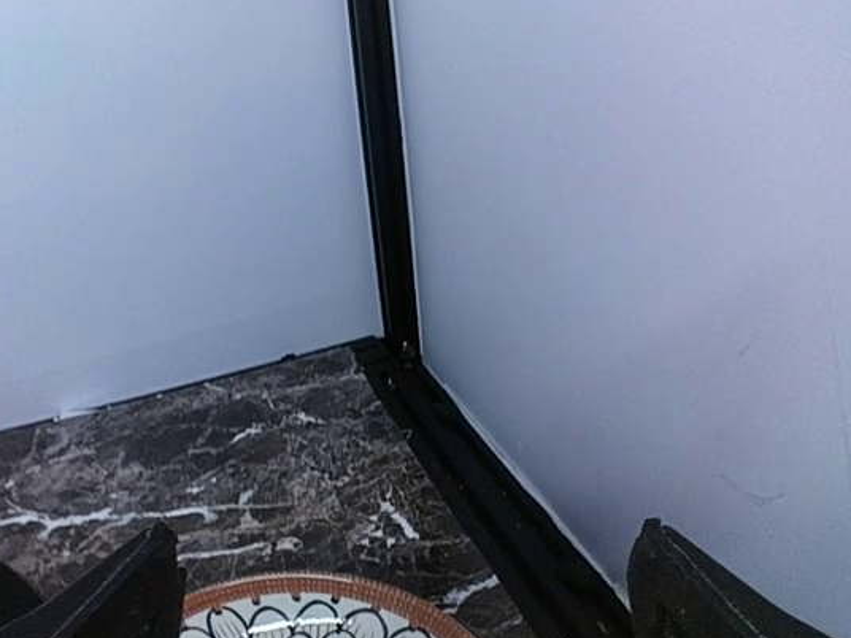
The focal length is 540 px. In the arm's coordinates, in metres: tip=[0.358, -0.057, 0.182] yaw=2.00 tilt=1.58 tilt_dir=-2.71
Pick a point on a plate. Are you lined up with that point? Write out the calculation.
Plate: pixel (297, 621)
Going straight down, the gripper lands: below the image
Offset right in the image ≈ -0.068 m
Offset up in the image ≈ 0.080 m
Image right, in the arm's axes = (cos(yaw), sin(yaw)) = (cos(2.00), sin(2.00)) = (-0.416, 0.909)
Image up, in the arm's axes = (-sin(yaw), cos(yaw)) = (-0.909, -0.416)
Move = offset right × image right + offset up × image up = -0.068 × (-0.416, 0.909) + 0.080 × (-0.909, -0.416) = (-0.044, -0.095) m
New position = tip + move = (0.358, -0.057) + (-0.044, -0.095) = (0.314, -0.152) m
Length of the move = √((-0.044)² + (-0.095)²) = 0.105 m
Lined up (within 0.02 m)? 0.105 ≥ 0.02, so no
